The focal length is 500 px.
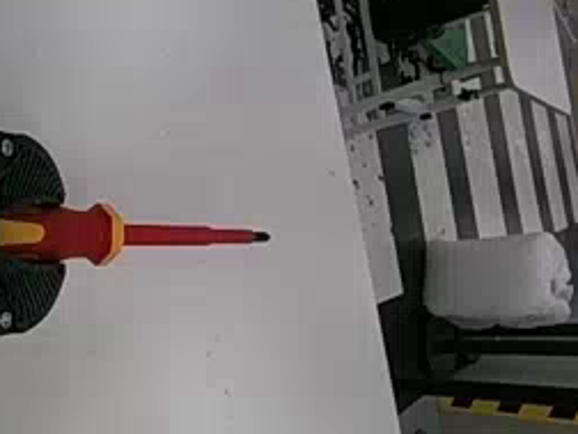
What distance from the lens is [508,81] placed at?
1119mm

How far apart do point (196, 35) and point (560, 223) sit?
505.6cm

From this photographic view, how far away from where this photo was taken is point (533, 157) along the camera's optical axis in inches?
170.65

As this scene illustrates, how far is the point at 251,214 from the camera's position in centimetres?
38.1

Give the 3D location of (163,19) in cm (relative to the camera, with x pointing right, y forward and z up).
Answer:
(-8.8, 34.2, 13.8)

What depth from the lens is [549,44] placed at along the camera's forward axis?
4.650 ft

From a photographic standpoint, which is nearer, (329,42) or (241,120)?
(241,120)

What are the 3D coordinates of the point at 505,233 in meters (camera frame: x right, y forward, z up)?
(1.408, 3.483, -0.109)

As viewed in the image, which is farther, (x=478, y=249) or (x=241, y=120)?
(x=478, y=249)

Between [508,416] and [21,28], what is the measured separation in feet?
7.723

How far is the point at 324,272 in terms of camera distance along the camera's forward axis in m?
0.446

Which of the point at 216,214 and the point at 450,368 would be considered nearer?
the point at 216,214

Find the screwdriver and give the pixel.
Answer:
(74, 235)

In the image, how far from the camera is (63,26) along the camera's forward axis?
278 mm

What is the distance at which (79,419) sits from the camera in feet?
0.813

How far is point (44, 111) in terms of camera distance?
10.25 inches

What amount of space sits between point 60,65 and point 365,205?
1.859 metres

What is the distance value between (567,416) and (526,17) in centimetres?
154.5
